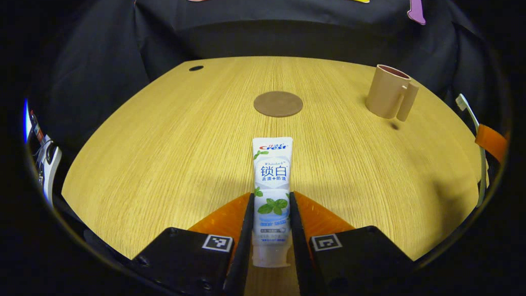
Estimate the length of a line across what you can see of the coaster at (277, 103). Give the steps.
True size ≈ 9.5 cm
Edges: (253, 104), (303, 104)
Size in the image = 303 − 253 = 50 px
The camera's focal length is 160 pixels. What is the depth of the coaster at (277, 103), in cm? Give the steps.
Depth = focal length × true size ÷ size in the image = 160 × 9.5 ÷ 50 = 30.4 cm
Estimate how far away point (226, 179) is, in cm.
17.5
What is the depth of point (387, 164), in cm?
19.0
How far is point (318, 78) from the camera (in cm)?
42.8
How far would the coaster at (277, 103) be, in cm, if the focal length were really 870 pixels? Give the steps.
Depth = focal length × true size ÷ size in the image = 870 × 9.5 ÷ 50 = 165.3 cm
